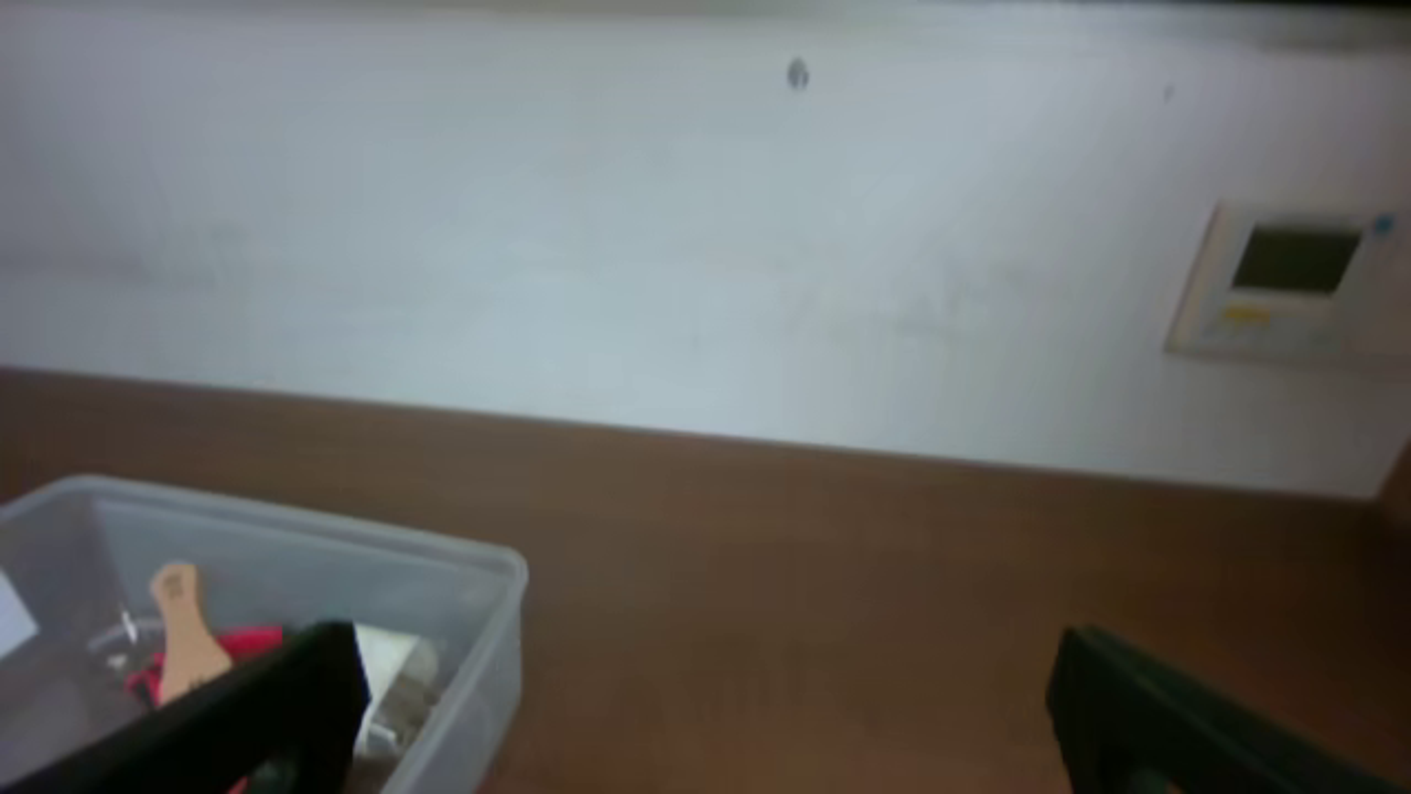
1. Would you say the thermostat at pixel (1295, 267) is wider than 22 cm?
No
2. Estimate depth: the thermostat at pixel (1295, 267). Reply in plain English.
Maybe 56.4 cm.
